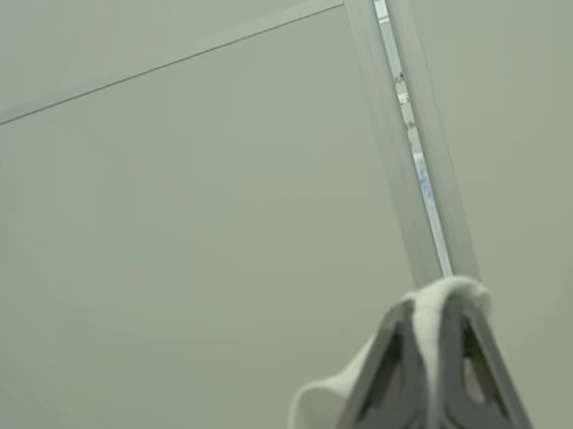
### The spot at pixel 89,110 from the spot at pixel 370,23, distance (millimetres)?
The distance separating the spot at pixel 89,110 and the spot at pixel 370,23 is roughly 304 millimeters.

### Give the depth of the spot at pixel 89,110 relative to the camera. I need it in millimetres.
Relative to the camera, the spot at pixel 89,110 sits at a depth of 734 millimeters.

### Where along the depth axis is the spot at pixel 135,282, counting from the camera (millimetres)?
By my estimate, the spot at pixel 135,282 is 702 millimeters from the camera.

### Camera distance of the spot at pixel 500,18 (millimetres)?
The camera sees the spot at pixel 500,18 at a depth of 577 millimeters.

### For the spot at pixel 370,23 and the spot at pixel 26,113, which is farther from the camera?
Between the spot at pixel 370,23 and the spot at pixel 26,113, the more distant from the lens is the spot at pixel 26,113.

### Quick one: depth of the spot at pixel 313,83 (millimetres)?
From the lens, the spot at pixel 313,83 is about 640 millimeters away.

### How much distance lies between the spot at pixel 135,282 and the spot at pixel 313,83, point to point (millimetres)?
A string stretched from the spot at pixel 135,282 to the spot at pixel 313,83 would measure 266 millimeters.

